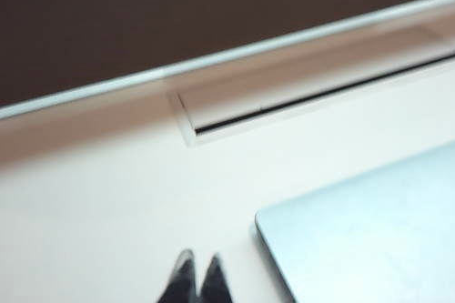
Query: Does the end effector need a leftward or rightward shift to align with the silver Dell laptop near 412,242?
Result: right
Query: Would the hand remain short of the silver Dell laptop near 412,242 following a 7 cm forward move along its axis?
Result: yes
